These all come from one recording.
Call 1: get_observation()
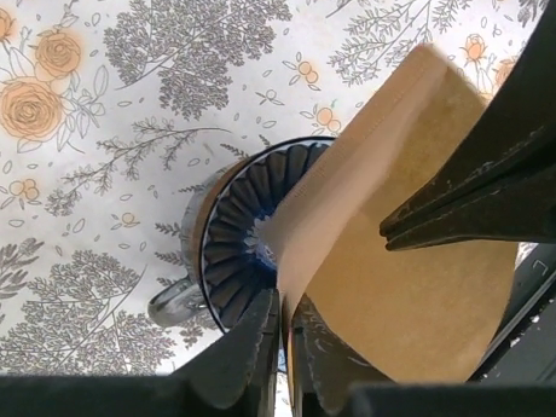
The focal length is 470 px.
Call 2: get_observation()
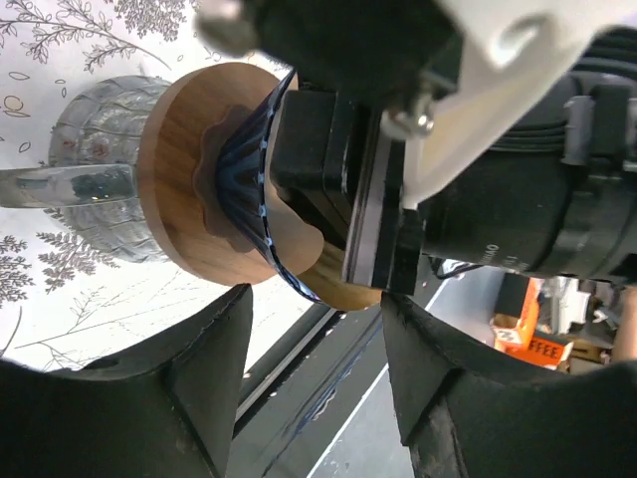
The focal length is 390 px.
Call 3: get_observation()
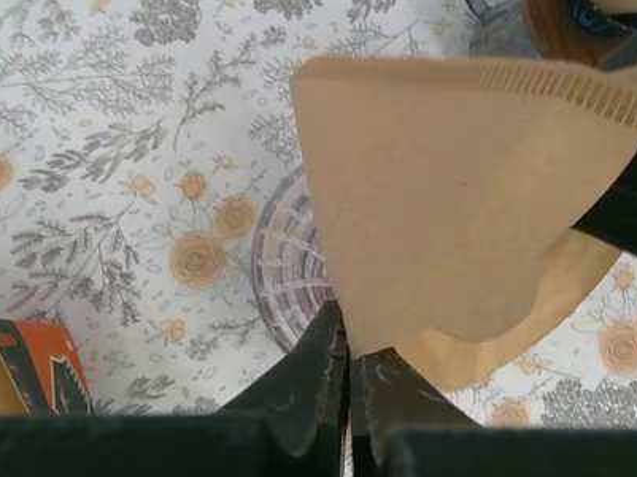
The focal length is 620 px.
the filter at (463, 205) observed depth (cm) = 12.0
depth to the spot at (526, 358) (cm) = 45.3
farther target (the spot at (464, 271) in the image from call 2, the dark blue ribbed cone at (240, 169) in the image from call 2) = spot at (464, 271) in the image from call 2
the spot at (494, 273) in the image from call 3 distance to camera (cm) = 11.8
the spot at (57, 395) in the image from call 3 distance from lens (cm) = 36.5
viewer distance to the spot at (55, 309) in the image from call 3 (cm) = 44.2
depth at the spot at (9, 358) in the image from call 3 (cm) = 32.1
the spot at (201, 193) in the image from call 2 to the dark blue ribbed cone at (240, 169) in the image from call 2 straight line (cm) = 2.9
